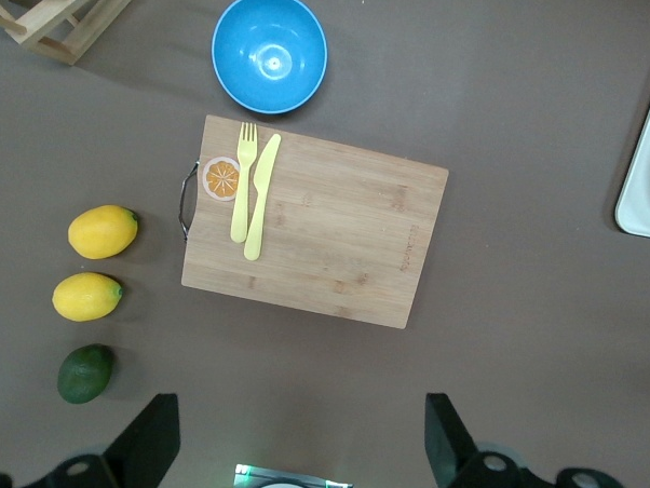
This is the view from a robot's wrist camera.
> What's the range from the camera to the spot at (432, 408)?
Its depth is about 138 mm.
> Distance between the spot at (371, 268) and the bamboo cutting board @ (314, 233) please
My estimate is 95 mm.
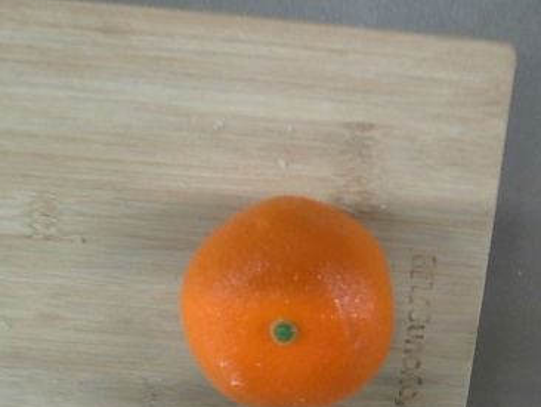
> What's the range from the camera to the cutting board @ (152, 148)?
Its depth is about 229 mm.
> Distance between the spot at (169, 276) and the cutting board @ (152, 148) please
My estimate is 51 mm.
